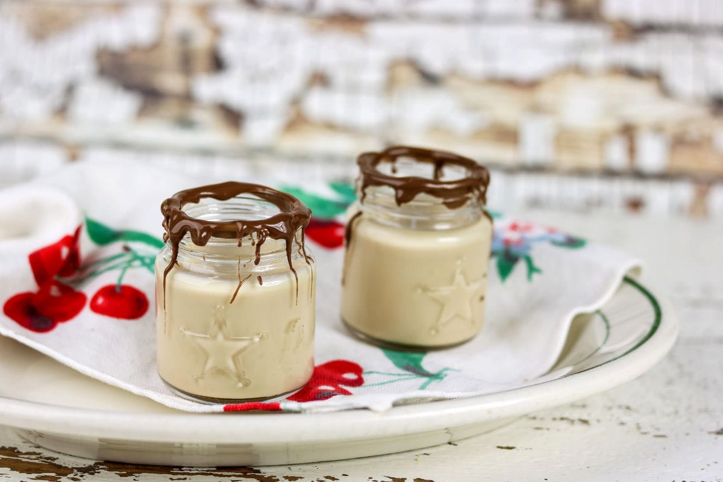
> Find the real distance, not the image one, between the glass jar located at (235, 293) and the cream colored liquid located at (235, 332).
1.4cm.
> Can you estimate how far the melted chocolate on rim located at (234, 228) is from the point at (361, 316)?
10.0cm.
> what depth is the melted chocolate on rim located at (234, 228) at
44.2cm.
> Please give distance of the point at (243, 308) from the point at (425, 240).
9.6cm.
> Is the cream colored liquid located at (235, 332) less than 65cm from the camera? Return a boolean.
True
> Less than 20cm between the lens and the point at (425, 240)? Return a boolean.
False
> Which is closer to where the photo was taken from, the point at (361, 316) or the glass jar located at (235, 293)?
The glass jar located at (235, 293).
